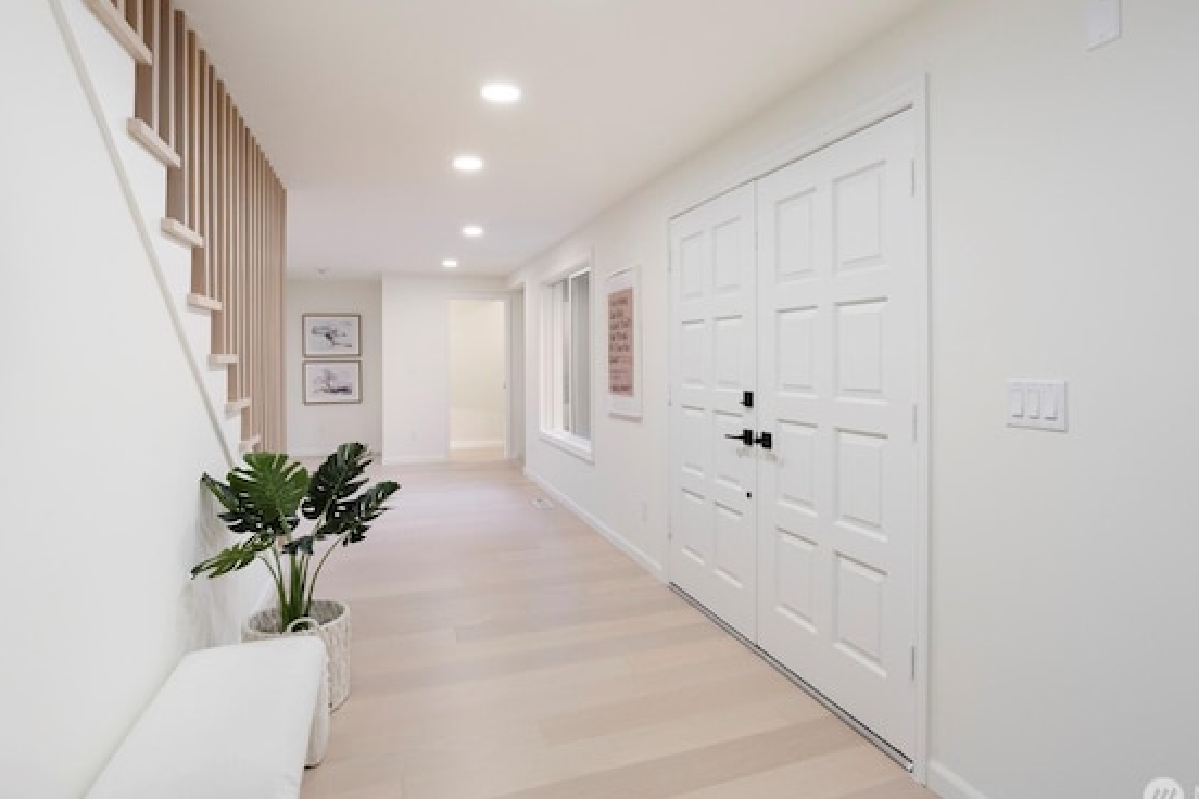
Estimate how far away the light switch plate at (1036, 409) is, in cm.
171.6
